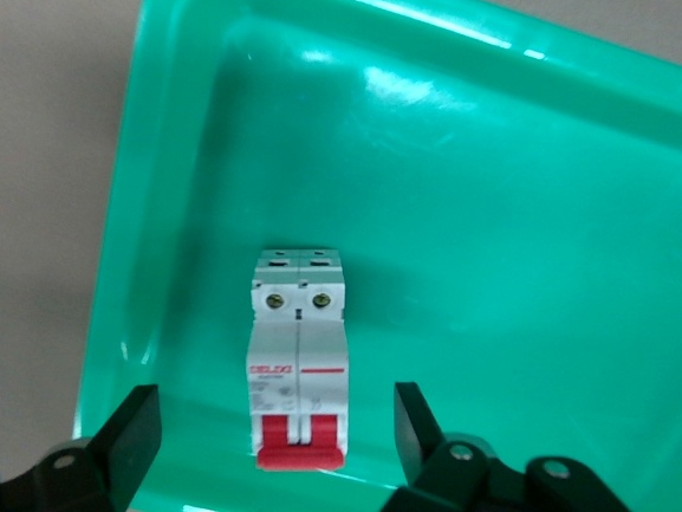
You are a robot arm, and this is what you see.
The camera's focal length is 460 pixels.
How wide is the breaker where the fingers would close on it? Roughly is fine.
4 centimeters.
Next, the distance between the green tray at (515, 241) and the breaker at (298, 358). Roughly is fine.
12 centimeters.
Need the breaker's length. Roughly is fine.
9 centimeters.
